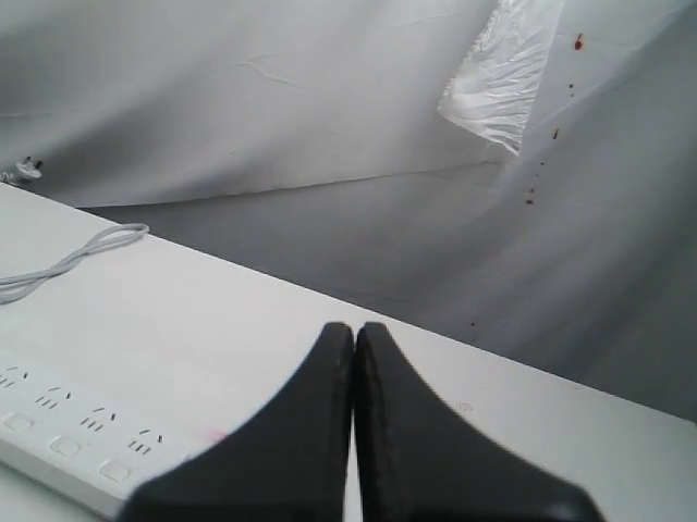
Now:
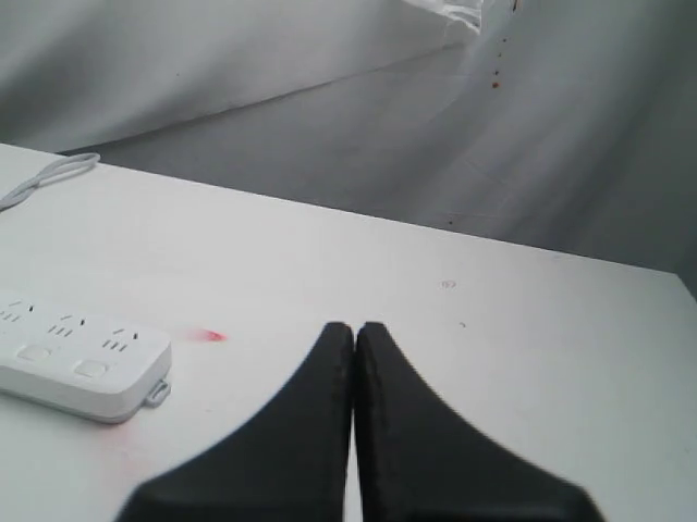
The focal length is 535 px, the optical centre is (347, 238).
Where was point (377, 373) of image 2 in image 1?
on the gripper
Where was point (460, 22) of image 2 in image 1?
[499, 144]
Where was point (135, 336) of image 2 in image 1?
[159, 439]
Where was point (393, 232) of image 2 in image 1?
[414, 340]
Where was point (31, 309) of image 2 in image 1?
[68, 396]
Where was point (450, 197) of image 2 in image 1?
[473, 300]
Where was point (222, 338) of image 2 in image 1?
hidden
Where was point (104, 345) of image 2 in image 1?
[129, 445]
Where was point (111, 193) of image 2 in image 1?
[154, 267]
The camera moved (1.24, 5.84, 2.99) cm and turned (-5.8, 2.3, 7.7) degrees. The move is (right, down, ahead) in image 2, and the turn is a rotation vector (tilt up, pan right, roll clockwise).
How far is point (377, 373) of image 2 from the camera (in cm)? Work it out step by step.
Match in image 1: it moves with the camera, so can't triangulate
Depth by eye: about 9.1 cm
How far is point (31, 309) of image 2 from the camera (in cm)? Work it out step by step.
Match in image 1: (68, 396)
Lens distortion: small
Without the rotation = (68, 396) rotated by (5.8, -2.3, -7.7) degrees = (69, 378)
Parallax in y = 378 - 309 = 69 px
Pixels from centre = 378 - 238 = 140 px
Depth = (focal length * move down - pixels from centre * move ahead) / parallax = (535 * 5.84 - 140 * 2.99) / 69 = (3124.4 - 418.6) / 69 = 2705.8 / 69 = 39.2 cm
